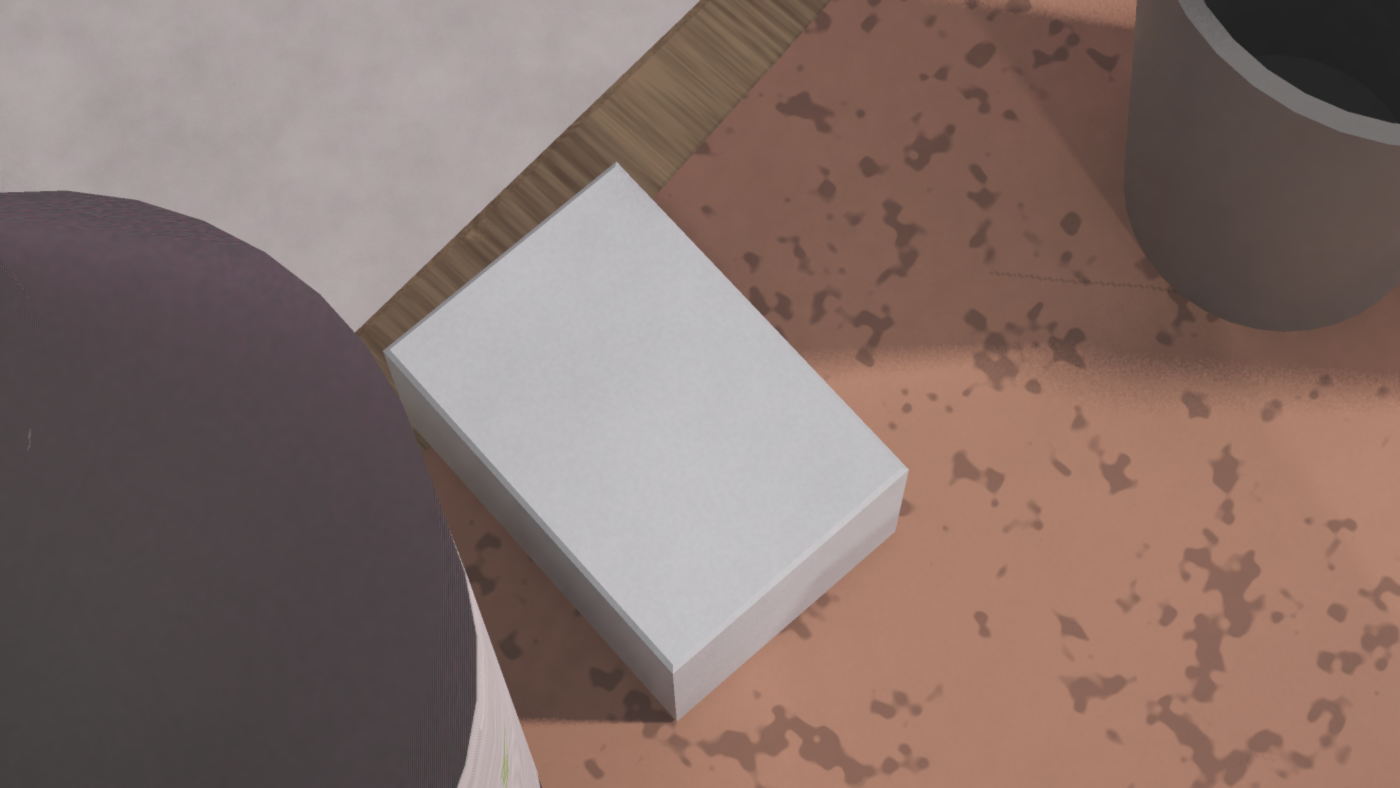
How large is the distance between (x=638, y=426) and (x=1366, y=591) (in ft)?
0.394

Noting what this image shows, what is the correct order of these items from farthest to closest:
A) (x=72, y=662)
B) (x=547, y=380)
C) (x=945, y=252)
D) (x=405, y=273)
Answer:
(x=405, y=273) → (x=945, y=252) → (x=547, y=380) → (x=72, y=662)

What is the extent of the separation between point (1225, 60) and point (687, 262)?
0.095m

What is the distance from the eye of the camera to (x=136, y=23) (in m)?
1.450

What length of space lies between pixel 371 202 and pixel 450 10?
0.381 feet

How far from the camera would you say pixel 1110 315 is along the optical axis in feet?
1.458

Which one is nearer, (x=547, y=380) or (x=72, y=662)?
(x=72, y=662)

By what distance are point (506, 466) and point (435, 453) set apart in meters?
0.041

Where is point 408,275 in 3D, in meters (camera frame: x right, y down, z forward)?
(-0.150, -0.061, 1.403)

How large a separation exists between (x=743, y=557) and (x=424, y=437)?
67 mm

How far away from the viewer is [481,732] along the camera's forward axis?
28.0 cm

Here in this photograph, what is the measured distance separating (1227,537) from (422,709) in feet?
0.731

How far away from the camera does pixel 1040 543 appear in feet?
1.419

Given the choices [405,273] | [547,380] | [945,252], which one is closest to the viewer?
[547,380]

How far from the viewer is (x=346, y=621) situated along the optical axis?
225mm

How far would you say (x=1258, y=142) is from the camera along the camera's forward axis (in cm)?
36.5

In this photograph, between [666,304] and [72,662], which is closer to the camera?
[72,662]

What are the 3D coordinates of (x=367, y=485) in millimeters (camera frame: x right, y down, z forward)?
(-28, 8, 231)

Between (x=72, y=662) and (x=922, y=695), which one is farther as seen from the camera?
(x=922, y=695)

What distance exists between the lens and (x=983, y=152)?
0.454 meters

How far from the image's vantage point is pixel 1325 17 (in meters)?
0.442

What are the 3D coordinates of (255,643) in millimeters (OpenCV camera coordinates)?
(-35, 20, 214)

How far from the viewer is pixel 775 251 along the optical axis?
0.448m
